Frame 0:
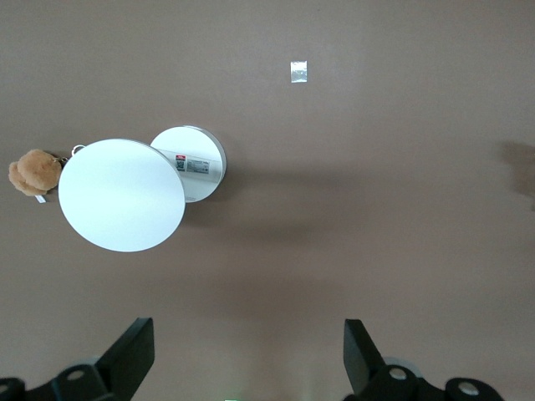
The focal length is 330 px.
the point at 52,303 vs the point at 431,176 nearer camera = The point at 431,176
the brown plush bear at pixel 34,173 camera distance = 0.492m
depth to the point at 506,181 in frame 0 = 0.528m
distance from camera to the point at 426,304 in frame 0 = 0.597m
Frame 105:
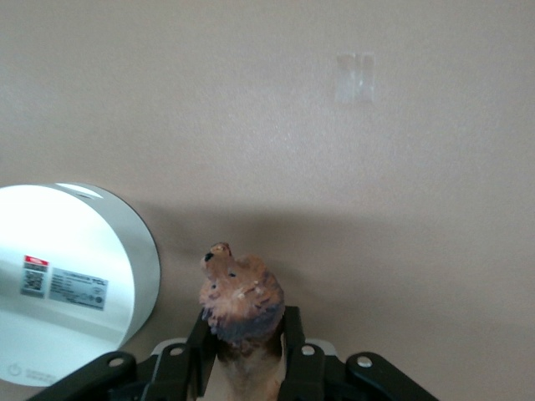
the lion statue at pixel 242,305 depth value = 0.116m
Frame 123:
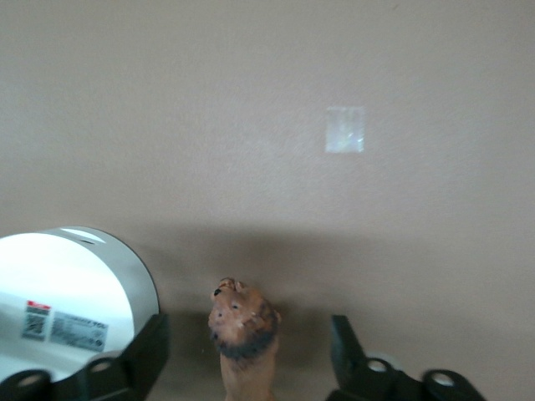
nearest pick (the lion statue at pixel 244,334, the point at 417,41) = The lion statue at pixel 244,334
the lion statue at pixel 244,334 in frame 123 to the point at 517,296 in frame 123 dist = 0.186m
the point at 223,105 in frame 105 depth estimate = 0.203m
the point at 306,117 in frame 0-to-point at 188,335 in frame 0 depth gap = 0.120m
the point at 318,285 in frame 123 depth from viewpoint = 0.216m
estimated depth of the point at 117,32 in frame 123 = 0.216m
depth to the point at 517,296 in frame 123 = 0.211m
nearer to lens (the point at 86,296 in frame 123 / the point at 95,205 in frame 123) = The point at 86,296 in frame 123
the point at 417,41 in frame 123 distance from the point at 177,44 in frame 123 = 0.157m
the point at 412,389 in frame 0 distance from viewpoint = 0.097m
